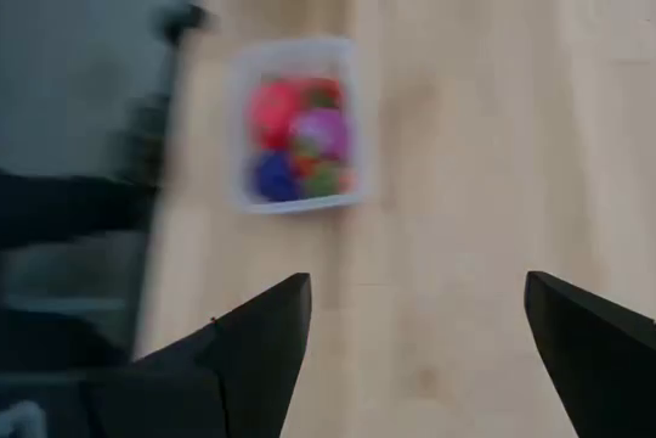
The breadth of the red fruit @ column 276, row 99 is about 4.0 cm.
